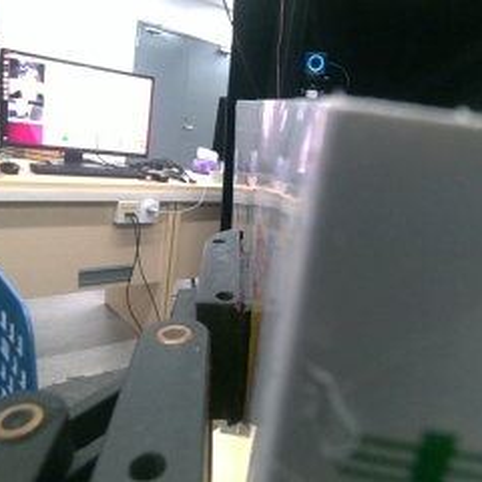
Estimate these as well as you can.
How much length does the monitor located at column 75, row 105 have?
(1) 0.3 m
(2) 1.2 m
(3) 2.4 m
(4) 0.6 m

(4) 0.6 m

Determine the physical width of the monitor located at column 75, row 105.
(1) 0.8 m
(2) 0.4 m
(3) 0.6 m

(2) 0.4 m

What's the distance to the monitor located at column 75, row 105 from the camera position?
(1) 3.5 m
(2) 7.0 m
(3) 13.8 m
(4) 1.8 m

(4) 1.8 m

